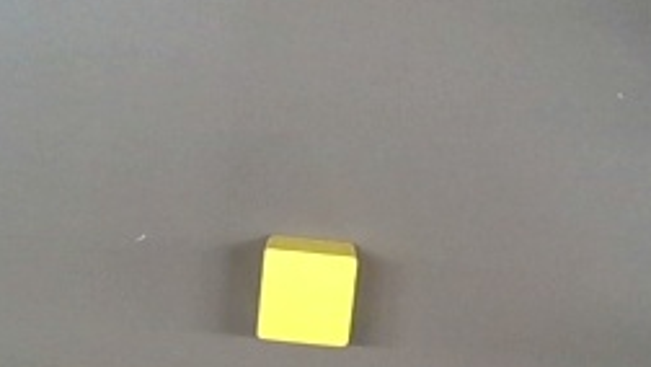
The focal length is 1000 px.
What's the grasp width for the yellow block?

My estimate is 0.050m.

